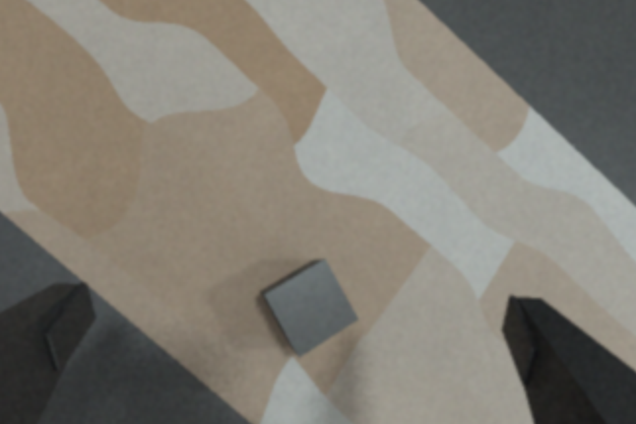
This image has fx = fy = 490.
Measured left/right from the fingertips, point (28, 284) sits 0.127 m to the left.
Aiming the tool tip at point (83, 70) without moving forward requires 0.114 m to the left and 0.021 m up.
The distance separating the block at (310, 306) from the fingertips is 0.097 m.
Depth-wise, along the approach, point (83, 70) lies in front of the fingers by 0.139 m.
